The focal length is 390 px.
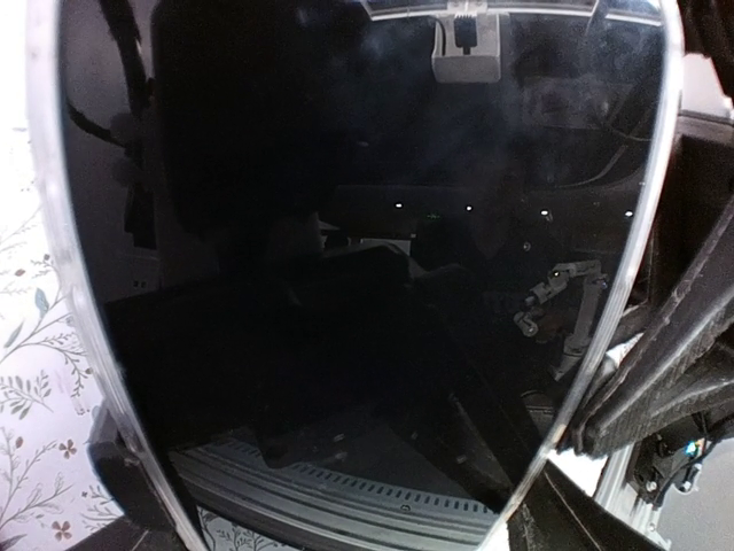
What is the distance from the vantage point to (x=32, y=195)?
278 millimetres

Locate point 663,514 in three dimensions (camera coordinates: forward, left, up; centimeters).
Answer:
(28.6, -33.4, -27.2)

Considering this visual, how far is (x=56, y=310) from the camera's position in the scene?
234 mm

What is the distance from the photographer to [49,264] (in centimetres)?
25.1

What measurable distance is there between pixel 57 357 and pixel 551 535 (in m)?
0.30

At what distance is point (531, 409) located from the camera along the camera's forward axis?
66 millimetres

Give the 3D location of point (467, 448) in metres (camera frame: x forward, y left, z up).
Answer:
(0.072, -0.021, -0.036)

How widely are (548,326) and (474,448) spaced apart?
0.03 m

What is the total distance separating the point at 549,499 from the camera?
69 millimetres

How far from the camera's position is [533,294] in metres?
0.06

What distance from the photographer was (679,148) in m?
0.07

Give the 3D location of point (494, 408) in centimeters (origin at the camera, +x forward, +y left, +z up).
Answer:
(6.8, -2.5, -2.6)

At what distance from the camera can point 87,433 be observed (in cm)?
19.7

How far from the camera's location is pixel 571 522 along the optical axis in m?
0.06
